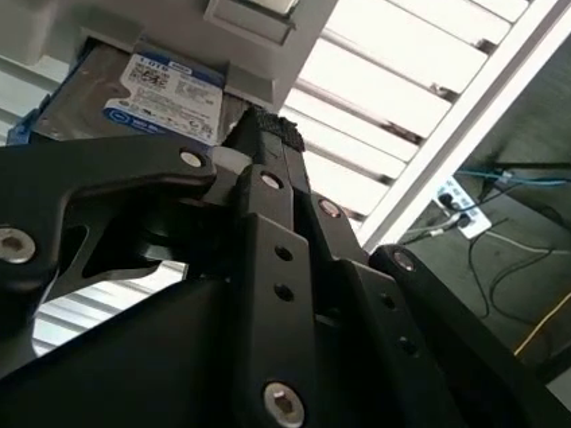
### Taking depth into account, what's the distance between pixel (401, 167) and pixel (2, 240)?
37.5 centimeters.

### Is pixel (100, 300) more in the foreground than pixel (279, 382)?
No.

### Between pixel (2, 240) and pixel (401, 167), which is nearer the lens?
Pixel (2, 240).

### Depth-wise, pixel (76, 194) or pixel (198, 175): which comes first?
Pixel (76, 194).

### Guess how far pixel (300, 396) is from the lens.
6.8 centimeters.

### how far pixel (100, 300) from pixel (76, 194)
43.8 centimeters.

